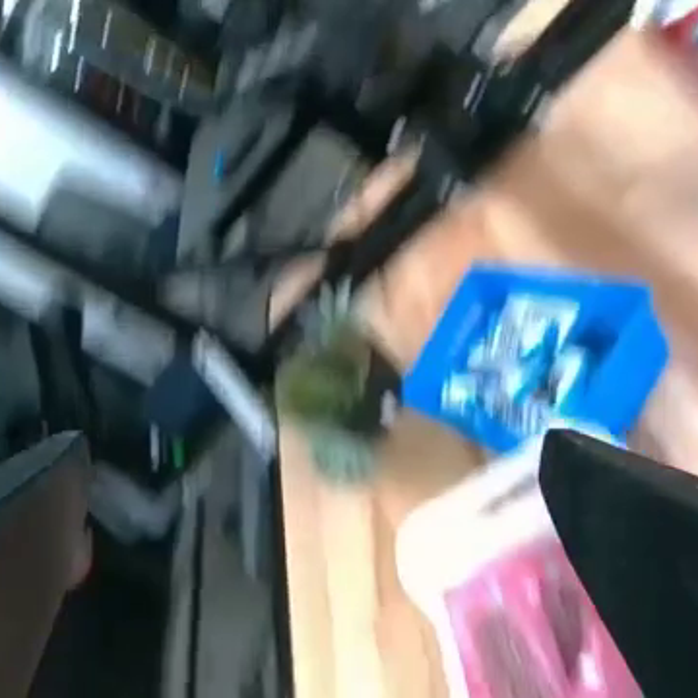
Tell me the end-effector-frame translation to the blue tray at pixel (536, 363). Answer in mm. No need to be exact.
160mm to the right, 93mm down, 273mm forward
